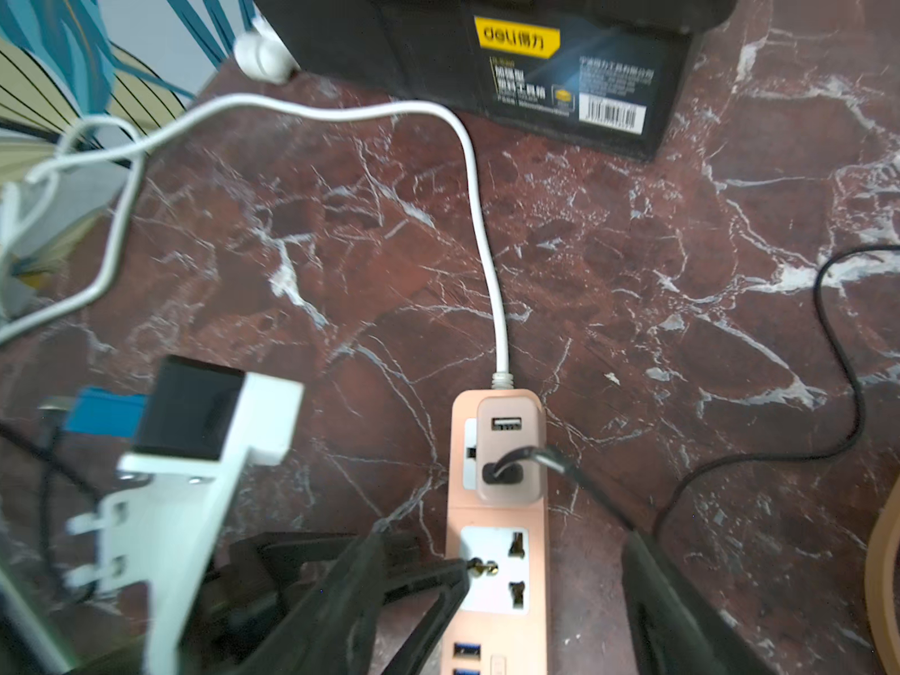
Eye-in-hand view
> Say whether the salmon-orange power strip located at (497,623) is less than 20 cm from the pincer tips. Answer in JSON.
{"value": true}
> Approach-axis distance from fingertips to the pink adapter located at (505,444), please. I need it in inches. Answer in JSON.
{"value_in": 2.3}
